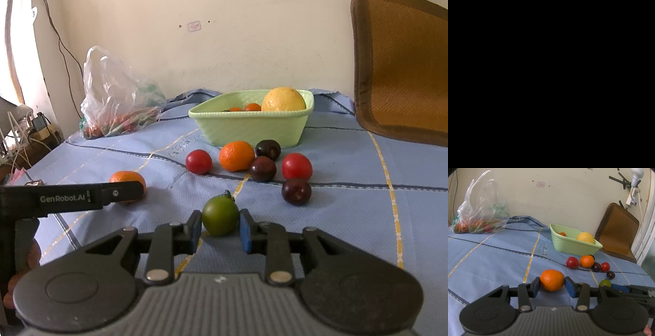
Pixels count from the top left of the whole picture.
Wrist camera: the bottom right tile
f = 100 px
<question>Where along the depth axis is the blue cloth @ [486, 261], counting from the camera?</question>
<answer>0.167 m</answer>
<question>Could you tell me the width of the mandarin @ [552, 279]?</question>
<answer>0.036 m</answer>
